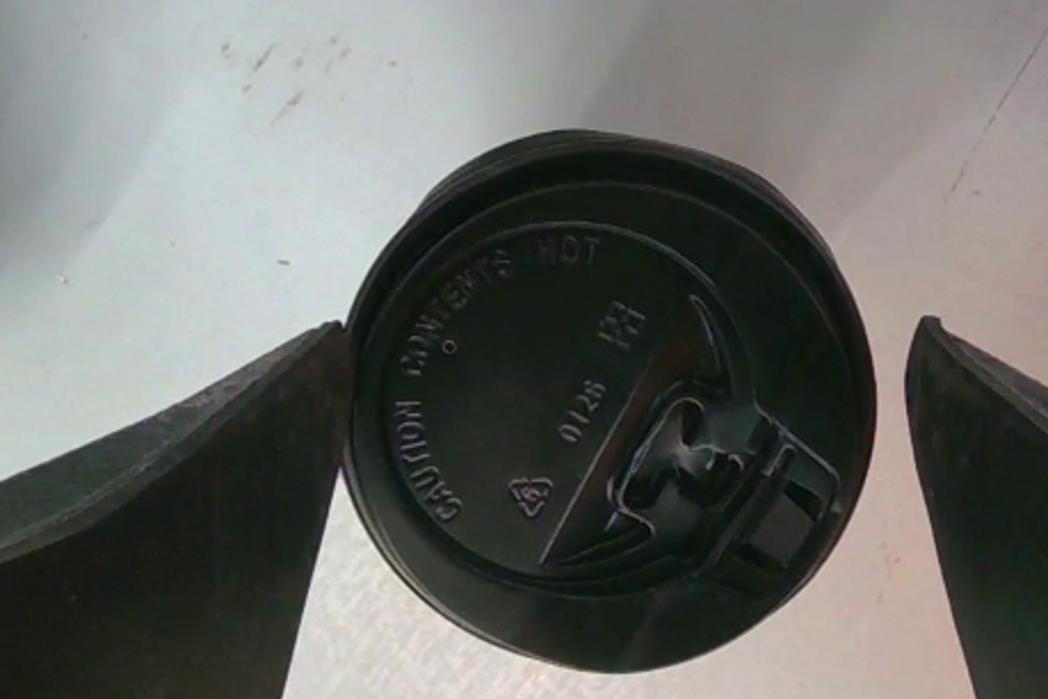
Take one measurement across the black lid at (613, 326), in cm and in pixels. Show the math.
True span ≈ 8.4 cm
Edge pixels: (603, 670), (620, 138)
Apparent span = √((620 − 603)² + (670 − 138)²) = 532 px
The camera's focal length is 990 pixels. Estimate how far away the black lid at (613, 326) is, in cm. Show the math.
Depth = focal length × true span / apparent span = 990 × 8.4 / 532 = 15.6 cm
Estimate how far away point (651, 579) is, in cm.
15.6
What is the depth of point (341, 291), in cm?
26.9
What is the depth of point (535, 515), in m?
0.154
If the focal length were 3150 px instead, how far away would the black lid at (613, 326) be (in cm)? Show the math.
Depth = focal length × true span / apparent span = 3150 × 8.4 / 532 = 49.7 cm
